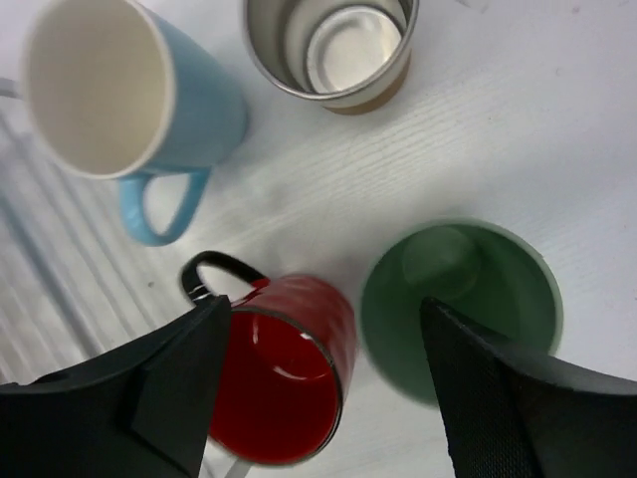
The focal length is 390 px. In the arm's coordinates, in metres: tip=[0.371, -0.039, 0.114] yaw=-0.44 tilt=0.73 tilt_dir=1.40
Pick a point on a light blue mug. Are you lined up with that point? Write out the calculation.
Light blue mug: pixel (129, 95)
Where the gripper would land if lowered vertically: (363, 243)
Gap right in the picture ≈ -0.101 m
Gap up in the picture ≈ 0.081 m
Picture right, in the arm's axes = (cos(yaw), sin(yaw)) = (cos(-0.44), sin(-0.44)) = (0.905, -0.426)
Picture up, in the arm's axes = (-sin(yaw), cos(yaw)) = (0.426, 0.905)
Move = gap right × picture right + gap up × picture up = -0.101 × (0.905, -0.426) + 0.081 × (0.426, 0.905) = (-0.057, 0.116) m
Goal = tip + move = (0.371, -0.039) + (-0.057, 0.116) = (0.314, 0.077) m
Length of the move = √((-0.057)² + 0.116²) = 0.129 m
Lined up (within 0.02 m)? 0.129 ≥ 0.02, so no
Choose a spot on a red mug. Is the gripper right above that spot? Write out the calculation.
Red mug: pixel (279, 378)
Where the gripper would land if lowered vertically: (363, 243)
Gap right in the picture ≈ -0.055 m
Gap up in the picture ≈ -0.095 m
Picture right, in the arm's axes = (cos(yaw), sin(yaw)) = (cos(-0.44), sin(-0.44)) = (0.905, -0.426)
Picture up, in the arm's axes = (-sin(yaw), cos(yaw)) = (0.426, 0.905)
Move = gap right × picture right + gap up × picture up = -0.055 × (0.905, -0.426) + (-0.095) × (0.426, 0.905) = (-0.090, -0.063) m
Goal = tip + move = (0.371, -0.039) + (-0.090, -0.063) = (0.281, -0.102) m
Length of the move = √((-0.090)² + (-0.063)²) = 0.110 m
Lined up (within 0.02 m)? 0.110 ≥ 0.02, so no
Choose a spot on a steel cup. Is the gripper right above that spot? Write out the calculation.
Steel cup: pixel (333, 50)
Where the gripper would land if lowered vertically: (363, 243)
Gap right in the picture ≈ -0.020 m
Gap up in the picture ≈ 0.119 m
Picture right, in the arm's axes = (cos(yaw), sin(yaw)) = (cos(-0.44), sin(-0.44)) = (0.905, -0.426)
Picture up, in the arm's axes = (-sin(yaw), cos(yaw)) = (0.426, 0.905)
Move = gap right × picture right + gap up × picture up = -0.020 × (0.905, -0.426) + 0.119 × (0.426, 0.905) = (0.033, 0.116) m
Goal = tip + move = (0.371, -0.039) + (0.033, 0.116) = (0.404, 0.077) m
Length of the move = √(0.033² + 0.116²) = 0.121 m
Lined up (within 0.02 m)? 0.121 ≥ 0.02, so no
